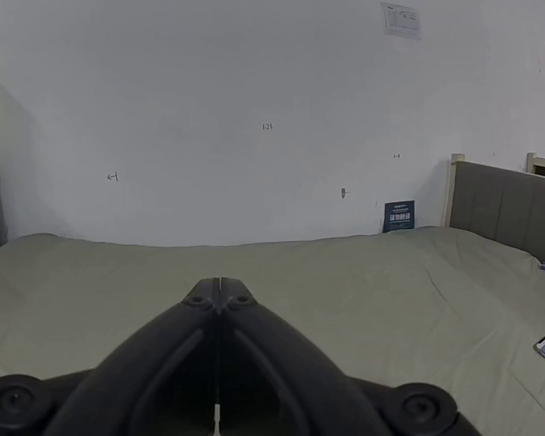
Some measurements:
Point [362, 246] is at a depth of 114.7 centimeters.
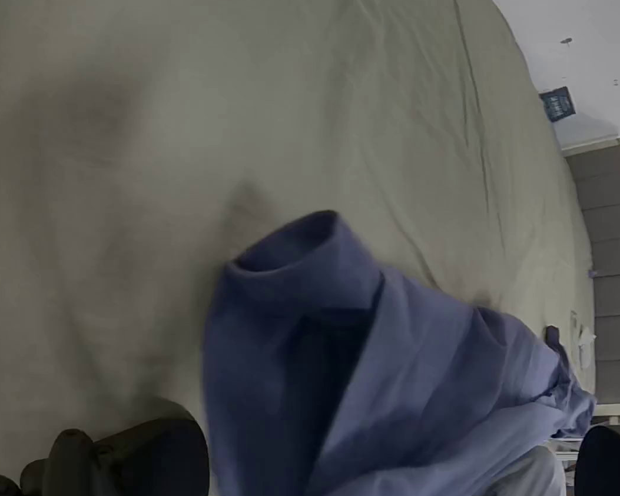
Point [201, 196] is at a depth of 10.5 centimeters.
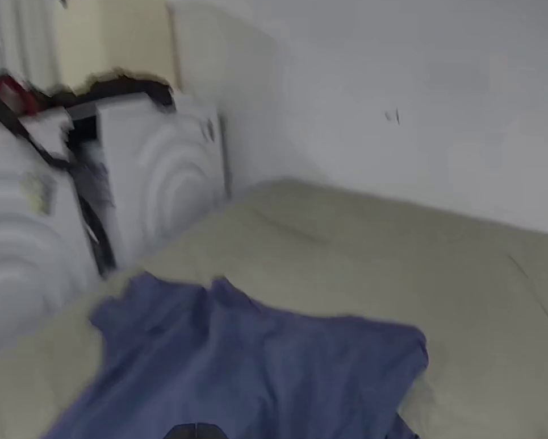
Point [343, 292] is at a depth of 50.3 centimeters.
